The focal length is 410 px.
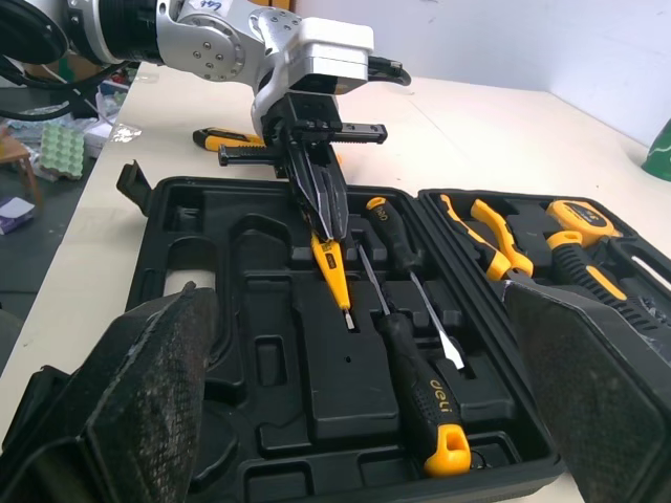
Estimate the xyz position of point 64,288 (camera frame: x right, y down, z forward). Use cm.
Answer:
(-15.6, 2.1, 23.6)

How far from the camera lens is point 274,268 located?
26.1 cm

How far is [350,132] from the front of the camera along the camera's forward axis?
29.2cm

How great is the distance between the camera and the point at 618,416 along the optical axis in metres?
0.061

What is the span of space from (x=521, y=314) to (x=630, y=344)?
0.028 meters

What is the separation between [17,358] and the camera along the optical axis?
7.78 inches

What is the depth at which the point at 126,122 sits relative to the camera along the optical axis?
419 millimetres

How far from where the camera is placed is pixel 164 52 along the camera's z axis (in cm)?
31.3

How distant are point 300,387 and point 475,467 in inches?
3.34

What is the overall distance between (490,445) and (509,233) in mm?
169

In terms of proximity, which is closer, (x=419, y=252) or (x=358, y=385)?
(x=358, y=385)

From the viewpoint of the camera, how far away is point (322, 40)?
235 millimetres

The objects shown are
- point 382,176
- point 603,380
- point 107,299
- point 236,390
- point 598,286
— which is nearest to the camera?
point 603,380

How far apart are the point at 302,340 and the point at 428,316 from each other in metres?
0.074

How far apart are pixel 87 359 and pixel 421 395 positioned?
15.2cm

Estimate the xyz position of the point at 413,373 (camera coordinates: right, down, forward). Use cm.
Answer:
(3.6, 5.7, 19.5)

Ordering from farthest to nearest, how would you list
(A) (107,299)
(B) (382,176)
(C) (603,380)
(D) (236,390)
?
1. (B) (382,176)
2. (A) (107,299)
3. (D) (236,390)
4. (C) (603,380)

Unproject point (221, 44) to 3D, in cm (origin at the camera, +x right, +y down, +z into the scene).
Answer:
(-8.4, -15.3, 30.4)

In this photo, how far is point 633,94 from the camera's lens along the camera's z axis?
0.676 metres

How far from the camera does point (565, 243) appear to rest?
307mm

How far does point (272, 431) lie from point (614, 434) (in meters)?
0.139

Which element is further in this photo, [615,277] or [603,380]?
[615,277]

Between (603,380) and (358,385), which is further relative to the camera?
(358,385)
